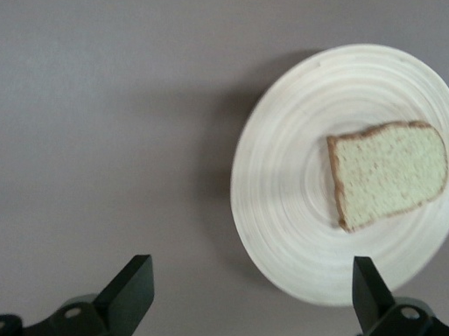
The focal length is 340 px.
Horizontally, the plate at x=350, y=87 falls on this side of the gripper in the photo: right
To be in the horizontal centre of the wrist-camera image, the bread at x=389, y=166 would need to be nudged to the left.
Sliding the plate at x=350, y=87 over to the bread at x=389, y=166 would move it in the image in this vertical direction: down.
